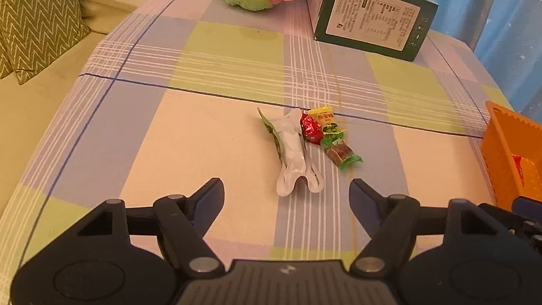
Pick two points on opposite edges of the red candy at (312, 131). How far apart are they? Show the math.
True size ~ 3.1 cm
Edge pixels: (300, 121), (321, 139)
Apparent size = sqrt((321 - 300)**2 + (139 - 121)**2) = 28 px
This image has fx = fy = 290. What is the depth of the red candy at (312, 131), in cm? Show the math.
Distance = focal length * true size / apparent size = 290 * 3.1 / 28 = 32.1 cm
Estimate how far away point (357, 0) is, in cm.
42.8
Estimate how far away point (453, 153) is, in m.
0.35
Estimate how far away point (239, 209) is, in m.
0.24
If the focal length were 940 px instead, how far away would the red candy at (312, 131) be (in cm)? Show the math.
Distance = focal length * true size / apparent size = 940 * 3.1 / 28 = 104.1 cm
